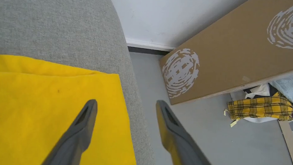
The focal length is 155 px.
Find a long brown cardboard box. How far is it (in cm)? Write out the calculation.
Pixel: (239, 47)
Edges: (239, 5), (261, 83)
Span in pixels = sqrt((261 - 239)^2 + (83 - 5)^2) = 81 px
True span ≈ 25.4 cm
Distance = focal length * true span / span in pixels = 155 * 25.4 / 81 = 48.6 cm
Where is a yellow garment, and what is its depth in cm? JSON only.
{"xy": [20, 122], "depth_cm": 11.3}
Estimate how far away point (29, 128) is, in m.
0.12
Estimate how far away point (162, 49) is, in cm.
74.3
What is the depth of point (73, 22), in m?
0.21
